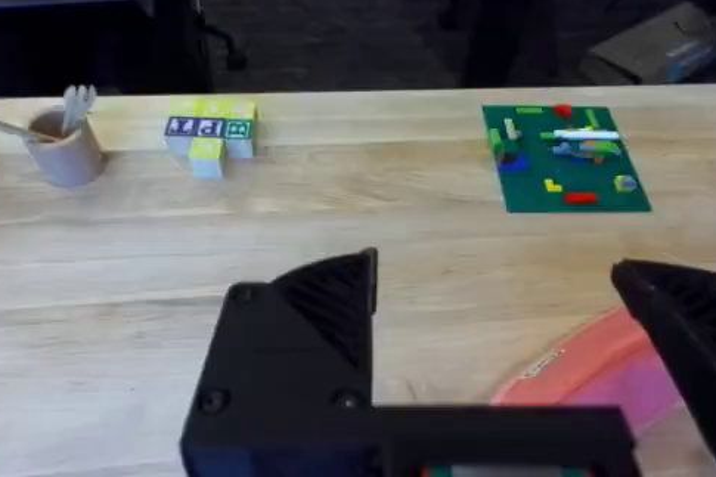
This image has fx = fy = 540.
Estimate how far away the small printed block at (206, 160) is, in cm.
56.8
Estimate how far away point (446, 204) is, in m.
0.570
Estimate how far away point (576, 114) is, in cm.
65.9
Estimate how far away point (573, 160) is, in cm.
61.3
